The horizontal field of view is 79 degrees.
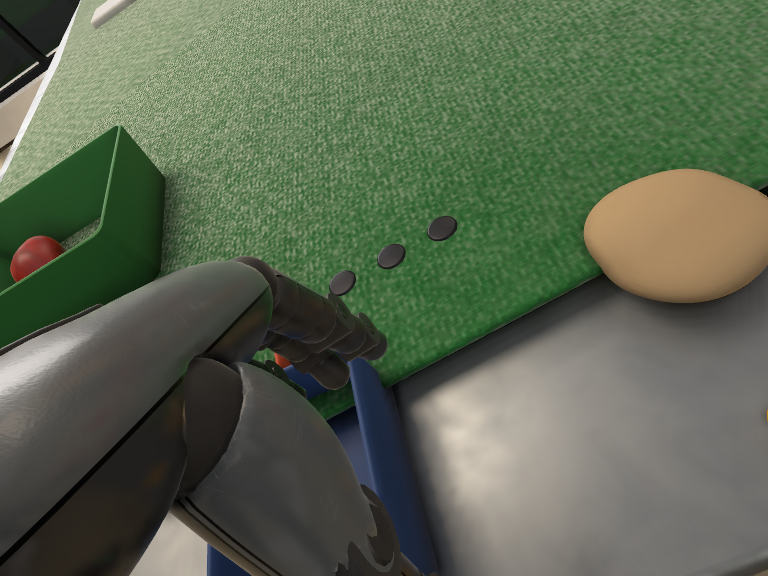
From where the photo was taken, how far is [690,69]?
45.1 centimetres

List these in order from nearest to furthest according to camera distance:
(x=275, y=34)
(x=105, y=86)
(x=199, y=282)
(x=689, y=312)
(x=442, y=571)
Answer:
(x=199, y=282) < (x=442, y=571) < (x=689, y=312) < (x=275, y=34) < (x=105, y=86)

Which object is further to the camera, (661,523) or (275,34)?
(275,34)

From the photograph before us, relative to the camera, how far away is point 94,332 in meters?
0.07

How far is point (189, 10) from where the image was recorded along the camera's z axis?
1.31 metres

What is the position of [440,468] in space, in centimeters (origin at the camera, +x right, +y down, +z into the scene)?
(4.7, 15.0, 38.4)

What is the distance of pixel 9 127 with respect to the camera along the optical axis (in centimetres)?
418.4

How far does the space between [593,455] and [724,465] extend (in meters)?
0.08

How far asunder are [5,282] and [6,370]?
3.185 ft

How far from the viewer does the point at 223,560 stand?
1.109ft

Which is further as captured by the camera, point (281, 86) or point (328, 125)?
point (281, 86)

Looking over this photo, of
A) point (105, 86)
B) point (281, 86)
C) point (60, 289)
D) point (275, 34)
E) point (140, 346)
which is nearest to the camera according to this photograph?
point (140, 346)

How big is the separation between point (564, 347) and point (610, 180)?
0.526ft

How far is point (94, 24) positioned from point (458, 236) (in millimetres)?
1910

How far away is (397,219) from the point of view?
0.51m

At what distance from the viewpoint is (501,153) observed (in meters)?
0.50

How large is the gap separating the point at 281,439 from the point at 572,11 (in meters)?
0.67

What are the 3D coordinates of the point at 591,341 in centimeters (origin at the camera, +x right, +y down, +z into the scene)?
(17.4, 4.5, 38.7)

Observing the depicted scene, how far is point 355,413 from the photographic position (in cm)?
44.0

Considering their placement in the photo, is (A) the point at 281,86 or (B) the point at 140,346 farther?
(A) the point at 281,86

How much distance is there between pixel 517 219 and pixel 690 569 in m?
0.29

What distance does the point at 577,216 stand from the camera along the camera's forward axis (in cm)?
41.7

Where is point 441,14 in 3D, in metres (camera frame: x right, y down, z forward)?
(0.088, -0.418, 0.708)
